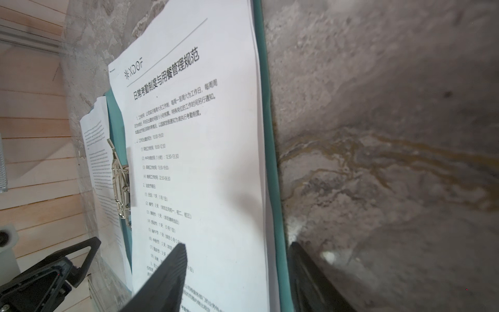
If I put my fingers on the left side of the silver clip near <122, 186>, from the camera's view, are they between the silver clip near <122, 186> and the open teal folder near <273, 162>?
Answer:
No.
Suppose the image is cut in two down the middle and only the right piece is saved. Is the silver clip near <122, 186> in the saved piece?
Answer:
No.
With view-space z negative in front of the camera, would the silver clip near <122, 186> or the open teal folder near <273, 162> have a z of smaller magnitude? Answer the open teal folder near <273, 162> or the silver clip near <122, 186>.
Answer:
The open teal folder.
Would the silver clip near <122, 186> need a longer hook than the open teal folder near <273, 162> to pull it in to the camera?
Answer:
Yes.
